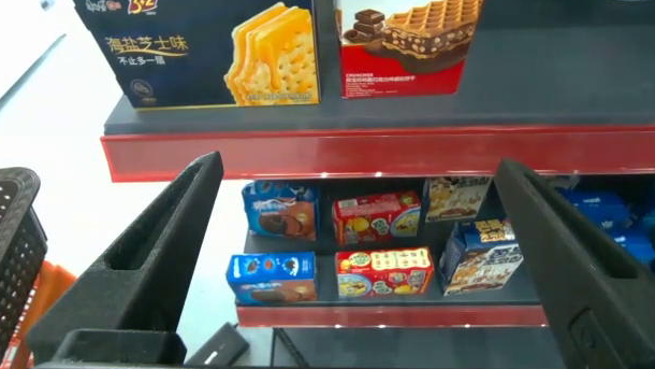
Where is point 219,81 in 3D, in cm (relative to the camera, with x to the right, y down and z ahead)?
(-7.8, -7.5, 25.5)

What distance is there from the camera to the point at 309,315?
0.563 metres

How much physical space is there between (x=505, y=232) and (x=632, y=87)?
0.751 ft

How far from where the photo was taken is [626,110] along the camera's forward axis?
262mm

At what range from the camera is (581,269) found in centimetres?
8.2

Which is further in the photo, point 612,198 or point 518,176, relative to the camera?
point 612,198

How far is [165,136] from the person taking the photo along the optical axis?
0.262 m

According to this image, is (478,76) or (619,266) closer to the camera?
(619,266)

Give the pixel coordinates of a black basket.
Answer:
(9,237)

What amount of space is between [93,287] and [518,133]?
246mm

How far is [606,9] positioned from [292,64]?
0.354m

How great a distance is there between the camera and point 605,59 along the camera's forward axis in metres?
0.308

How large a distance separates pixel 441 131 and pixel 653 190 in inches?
19.90

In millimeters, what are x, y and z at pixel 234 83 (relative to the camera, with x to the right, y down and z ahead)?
(-67, -73, 256)

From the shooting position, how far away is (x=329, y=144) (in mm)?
252

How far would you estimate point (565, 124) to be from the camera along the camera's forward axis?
0.239m

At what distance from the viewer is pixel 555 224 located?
0.093m

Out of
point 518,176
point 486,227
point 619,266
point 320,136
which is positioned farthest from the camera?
point 486,227
